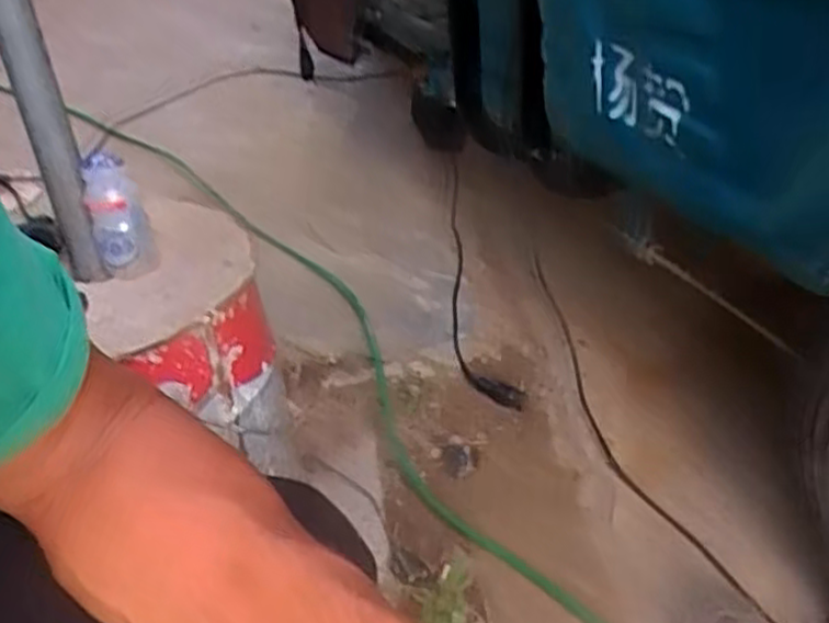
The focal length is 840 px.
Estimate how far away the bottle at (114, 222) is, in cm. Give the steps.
Edge pixels: (97, 150), (135, 276)
Real size ≈ 10.4 cm
Apparent size = √((135 − 97)² + (276 − 150)²) = 132 px
Depth = focal length × real size / apparent size = 840 × 10.4 / 132 = 66.2 cm
